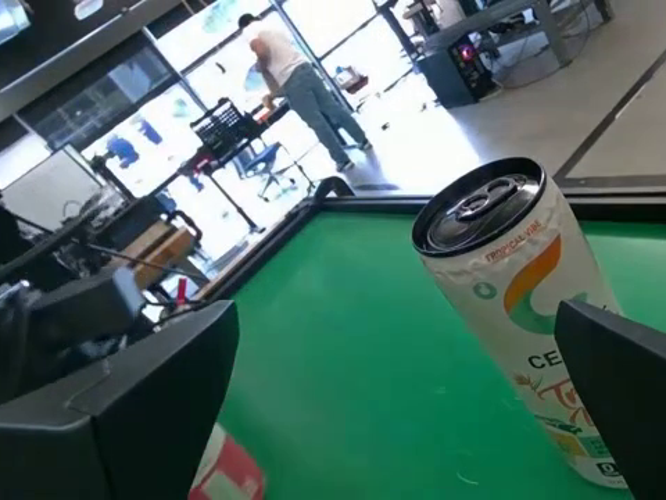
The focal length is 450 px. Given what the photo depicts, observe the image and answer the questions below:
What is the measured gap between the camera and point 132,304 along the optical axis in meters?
0.30

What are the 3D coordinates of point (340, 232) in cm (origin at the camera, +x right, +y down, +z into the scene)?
(1.3, -2.7, 70.4)

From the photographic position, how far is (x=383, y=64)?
3736mm

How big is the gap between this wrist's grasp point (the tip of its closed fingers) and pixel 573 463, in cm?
17.3

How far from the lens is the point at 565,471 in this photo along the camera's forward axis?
23.6 centimetres

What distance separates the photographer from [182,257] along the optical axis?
1776 mm

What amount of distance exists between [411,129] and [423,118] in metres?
0.15

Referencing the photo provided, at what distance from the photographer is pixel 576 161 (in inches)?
75.51

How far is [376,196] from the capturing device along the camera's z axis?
2.323 ft

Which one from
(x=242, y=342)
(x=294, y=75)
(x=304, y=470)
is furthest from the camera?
(x=294, y=75)

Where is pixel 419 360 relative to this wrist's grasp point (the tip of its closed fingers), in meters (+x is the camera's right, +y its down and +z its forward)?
(0.054, 0.074, 0.266)

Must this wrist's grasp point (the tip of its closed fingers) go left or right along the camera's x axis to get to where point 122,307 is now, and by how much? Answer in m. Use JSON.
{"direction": "left", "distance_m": 0.151}

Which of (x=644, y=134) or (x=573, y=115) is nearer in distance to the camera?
(x=644, y=134)

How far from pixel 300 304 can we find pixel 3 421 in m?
0.54

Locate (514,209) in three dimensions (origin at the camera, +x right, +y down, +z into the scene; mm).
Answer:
(64, -14, 155)

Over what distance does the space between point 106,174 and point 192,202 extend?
0.73 metres

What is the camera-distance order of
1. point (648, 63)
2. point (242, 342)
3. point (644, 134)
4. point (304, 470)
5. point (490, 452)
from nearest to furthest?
point (490, 452) → point (304, 470) → point (242, 342) → point (644, 134) → point (648, 63)

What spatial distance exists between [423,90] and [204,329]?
3864mm

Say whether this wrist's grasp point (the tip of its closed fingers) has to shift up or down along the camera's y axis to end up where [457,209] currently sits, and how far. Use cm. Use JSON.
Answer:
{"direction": "up", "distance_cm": 3.5}

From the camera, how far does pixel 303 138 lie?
3.58 meters

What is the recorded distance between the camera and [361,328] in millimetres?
465

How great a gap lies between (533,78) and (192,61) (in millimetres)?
2640

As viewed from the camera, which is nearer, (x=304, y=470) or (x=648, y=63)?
(x=304, y=470)

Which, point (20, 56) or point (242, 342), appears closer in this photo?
point (242, 342)

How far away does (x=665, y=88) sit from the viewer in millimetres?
1909

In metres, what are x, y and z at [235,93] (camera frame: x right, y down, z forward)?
(-0.749, -1.205, 3.542)

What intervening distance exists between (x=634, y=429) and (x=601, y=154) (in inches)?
83.27
